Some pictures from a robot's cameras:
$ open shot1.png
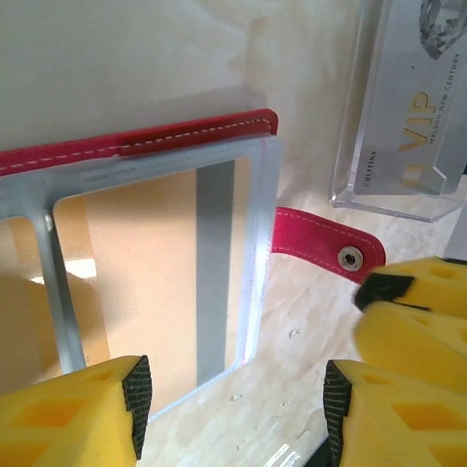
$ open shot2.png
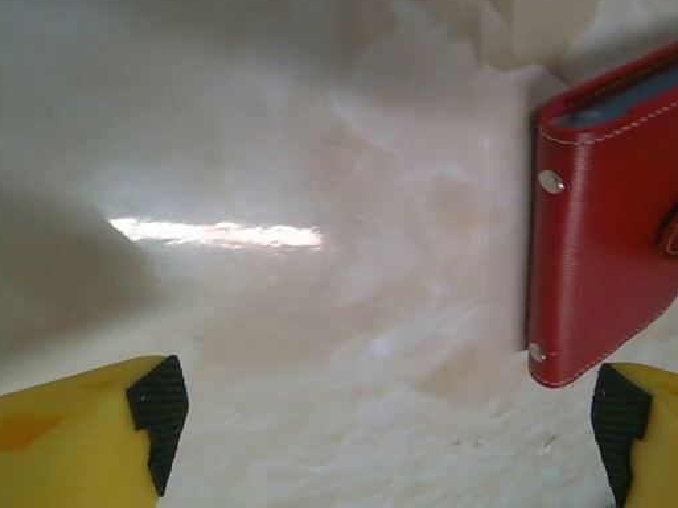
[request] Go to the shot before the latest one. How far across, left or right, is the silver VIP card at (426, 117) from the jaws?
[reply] 8.5 cm to the right.
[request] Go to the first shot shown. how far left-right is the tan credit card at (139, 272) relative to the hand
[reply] 2.6 cm to the left.
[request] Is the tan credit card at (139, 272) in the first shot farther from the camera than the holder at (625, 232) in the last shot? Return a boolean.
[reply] False
